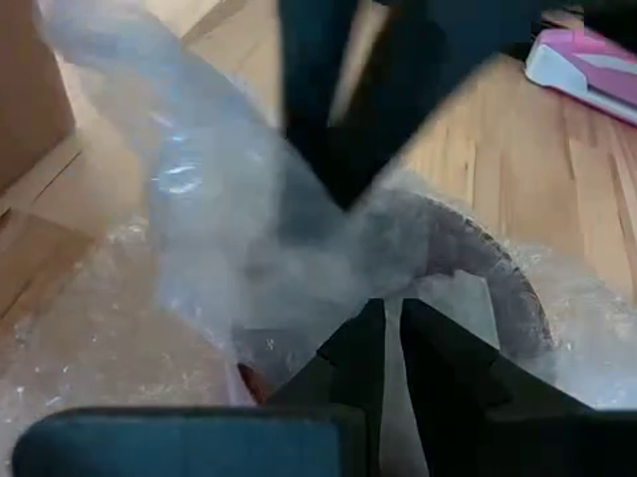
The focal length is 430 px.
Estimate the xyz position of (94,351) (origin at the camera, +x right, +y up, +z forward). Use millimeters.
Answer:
(-96, -49, 192)

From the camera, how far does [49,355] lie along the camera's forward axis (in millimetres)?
188

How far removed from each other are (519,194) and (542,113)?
0.13 m

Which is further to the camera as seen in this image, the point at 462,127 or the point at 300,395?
the point at 462,127

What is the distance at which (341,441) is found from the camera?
0.114 ft

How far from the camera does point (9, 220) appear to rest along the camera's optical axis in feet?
0.72

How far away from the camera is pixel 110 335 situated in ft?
0.65

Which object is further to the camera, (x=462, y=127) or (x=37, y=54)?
(x=462, y=127)

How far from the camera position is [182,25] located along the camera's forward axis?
341mm

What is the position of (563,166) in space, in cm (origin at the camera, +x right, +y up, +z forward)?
(21.0, 6.2, 35.1)

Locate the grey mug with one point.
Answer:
(483,259)

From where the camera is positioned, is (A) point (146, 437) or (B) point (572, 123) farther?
(B) point (572, 123)

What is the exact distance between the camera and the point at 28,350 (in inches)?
7.40

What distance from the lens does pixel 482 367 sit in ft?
0.22

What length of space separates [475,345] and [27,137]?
0.781 feet

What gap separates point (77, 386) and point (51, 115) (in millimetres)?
141

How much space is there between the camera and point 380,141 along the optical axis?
8.9 cm

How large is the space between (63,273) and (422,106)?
19.4 centimetres
